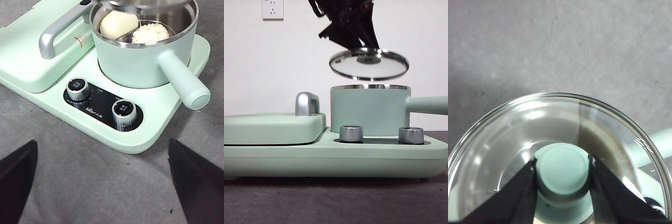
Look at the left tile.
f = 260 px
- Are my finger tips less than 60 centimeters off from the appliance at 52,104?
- yes
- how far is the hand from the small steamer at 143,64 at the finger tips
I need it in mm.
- 245 millimeters
